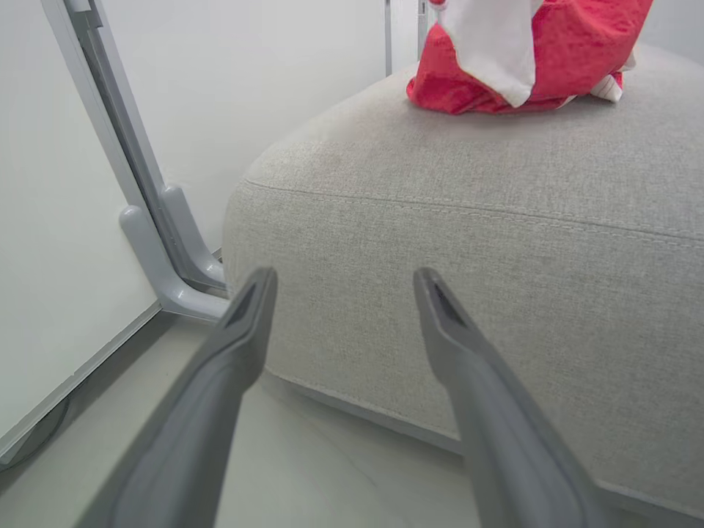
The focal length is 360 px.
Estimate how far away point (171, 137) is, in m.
0.571
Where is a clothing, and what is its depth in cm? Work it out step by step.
Position in the image: (576, 51)
Edge pixels: (420, 57), (633, 57)
Apparent size = 633 - 420 = 213 px
Physical size ≈ 16.6 cm
Distance from the camera = focal length × physical size / apparent size = 360 × 16.6 / 213 = 28.1 cm
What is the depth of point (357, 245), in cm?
27.1
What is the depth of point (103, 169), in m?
0.478
